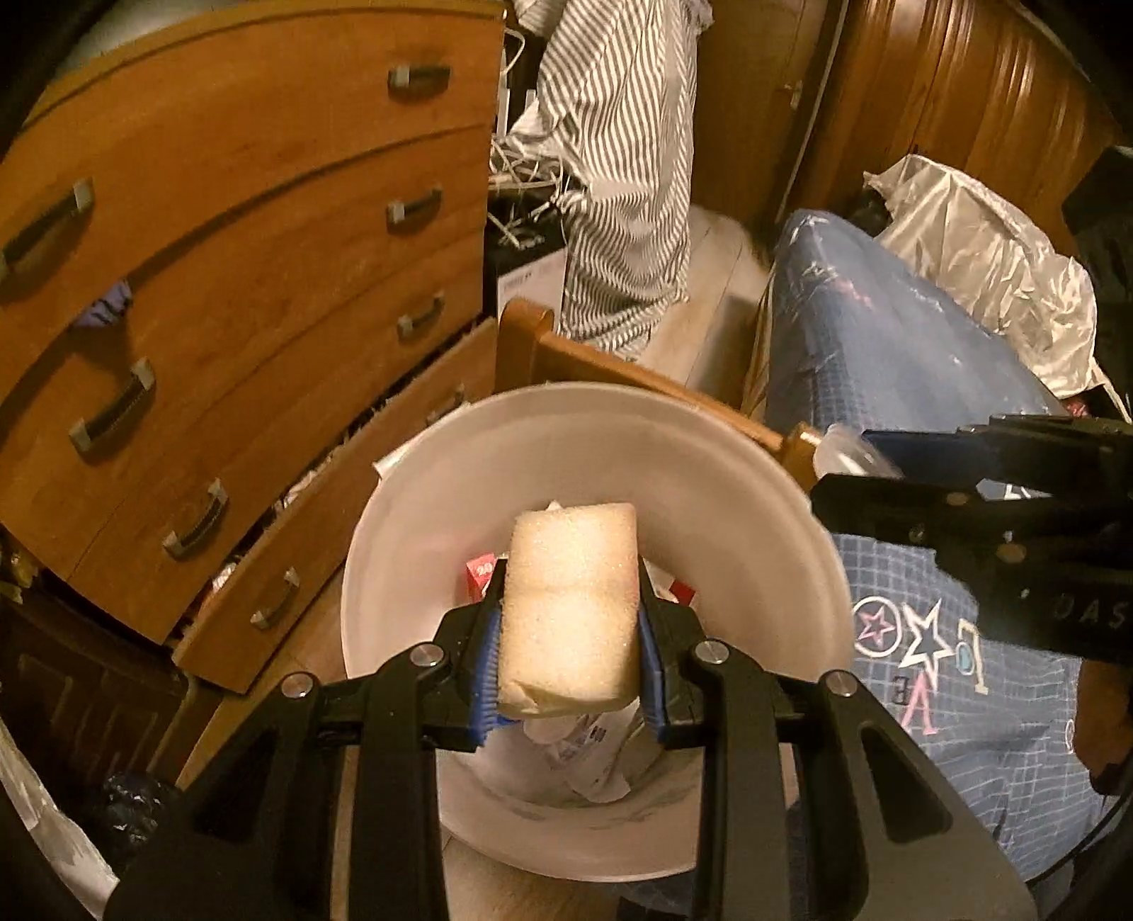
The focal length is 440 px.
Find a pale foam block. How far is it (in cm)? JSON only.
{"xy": [568, 637], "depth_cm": 9.0}
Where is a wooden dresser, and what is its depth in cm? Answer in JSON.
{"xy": [277, 171], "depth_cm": 26.3}
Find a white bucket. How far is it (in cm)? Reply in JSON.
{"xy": [721, 516], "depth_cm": 25.2}
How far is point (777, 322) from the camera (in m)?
0.617
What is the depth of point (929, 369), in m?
0.448
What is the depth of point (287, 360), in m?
0.409
